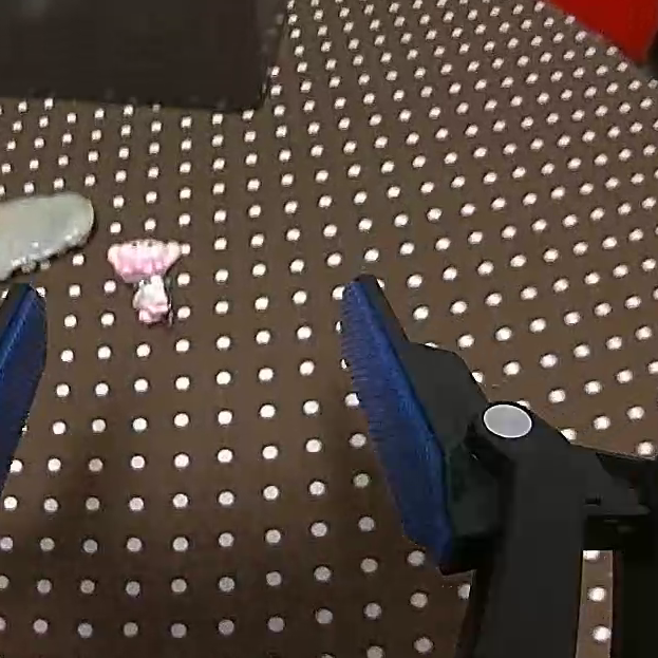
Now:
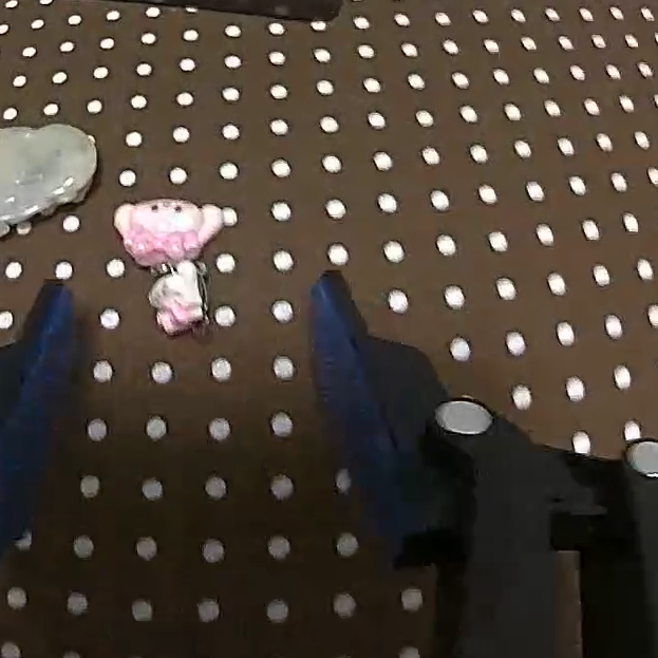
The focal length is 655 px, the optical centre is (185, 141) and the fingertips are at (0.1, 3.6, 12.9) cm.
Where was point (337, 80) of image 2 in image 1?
[260, 153]
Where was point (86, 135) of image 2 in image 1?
[85, 200]
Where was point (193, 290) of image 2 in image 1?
[161, 294]
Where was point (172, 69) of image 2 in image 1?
[144, 151]
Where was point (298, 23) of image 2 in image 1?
[233, 114]
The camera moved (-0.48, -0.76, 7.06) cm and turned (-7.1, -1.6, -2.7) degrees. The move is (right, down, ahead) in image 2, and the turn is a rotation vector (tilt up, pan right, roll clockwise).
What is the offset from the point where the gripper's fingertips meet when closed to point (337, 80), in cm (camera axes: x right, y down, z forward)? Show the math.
In image 1: (260, 153)
Lens distortion: small
Without the rotation = (260, 153) rotated by (7.1, 1.6, 2.7) degrees = (280, 75)
Disparity in x = 280 - 337 = -57 px
Pixels from centre = 280 - 185 = 95 px
Depth = (focal length · move right - pixels from centre · move ahead) / disparity = (655 · (-0.48) - 95 · 7.06) / (-57) = (-314.4 - 670.7) / (-57) = -985.1 / (-57) = 17.3 cm
Right of the camera = (x - centre x) · depth / focal length = (337 - 185) · 17.3 / 655 = 4.0 cm
Down from the camera = (y - centre y) · depth / focal length = (80 - 141) · 17.3 / 655 = -1.6 cm
From the fingertips = (right, down, depth) - fingertips = (4.0, -1.6, 17.3) - (0.1, 3.6, 12.9) = (3.9, -5.2, 4.4) cm
Between the fingers? no
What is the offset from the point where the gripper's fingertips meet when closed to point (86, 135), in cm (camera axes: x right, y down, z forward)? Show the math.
In image 1: (85, 200)
Lens distortion: too large to triangulate
Depth by eye ≈ 15.3 cm
Right of the camera = (x - centre x) · depth / focal length = (86 - 185) · 15.3 / 655 = -2.3 cm
Down from the camera = (y - centre y) · depth / focal length = (135 - 141) · 15.3 / 655 = -0.1 cm
From the fingertips = (right, down, depth) - fingertips = (-2.3, -0.1, 15.3) - (0.1, 3.6, 12.9) = (-2.4, -3.7, 2.4) cm
Between the fingers? no
